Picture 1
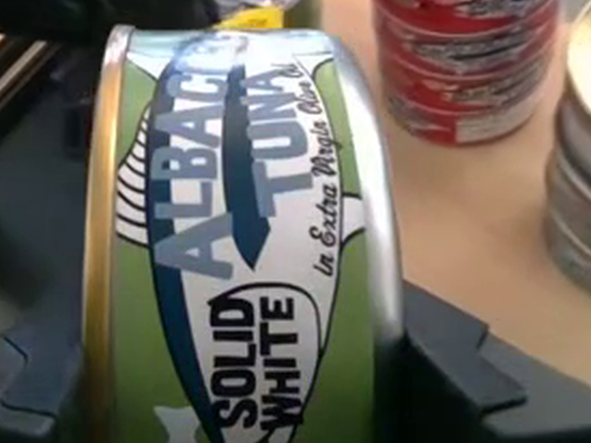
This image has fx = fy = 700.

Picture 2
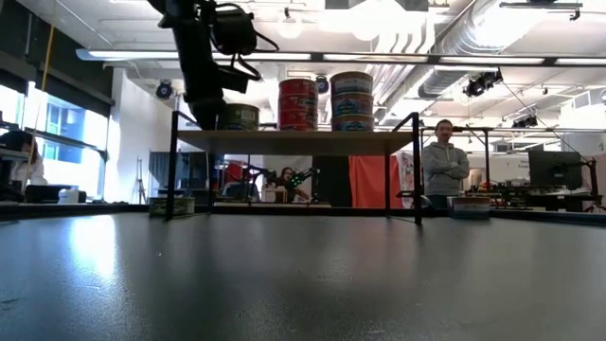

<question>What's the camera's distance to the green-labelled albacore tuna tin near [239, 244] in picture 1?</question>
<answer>79 millimetres</answer>
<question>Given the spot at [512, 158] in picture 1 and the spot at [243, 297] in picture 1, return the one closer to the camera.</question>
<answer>the spot at [243, 297] in picture 1</answer>
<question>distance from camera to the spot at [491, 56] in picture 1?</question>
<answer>324 millimetres</answer>
